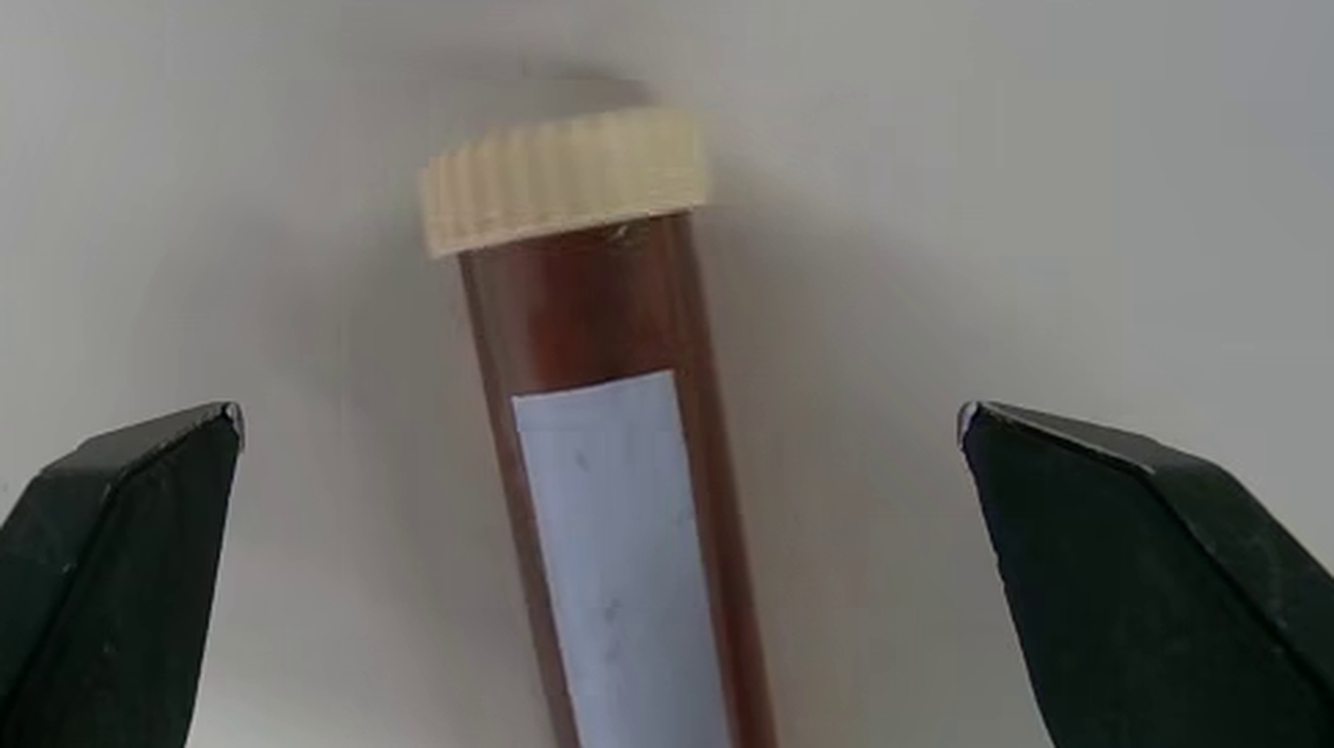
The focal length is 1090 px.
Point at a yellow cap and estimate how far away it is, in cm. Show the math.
Location: (622, 166)
Edge pixels: (422, 203), (703, 150)
Size in the image = √((703 − 422)² + (203 − 150)²) = 286 px
Physical size ≈ 3.1 cm
Distance = focal length × physical size / size in the image = 1090 × 3.1 / 286 = 11.8 cm
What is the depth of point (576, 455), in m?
0.12
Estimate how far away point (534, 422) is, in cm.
11.9
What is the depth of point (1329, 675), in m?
0.06
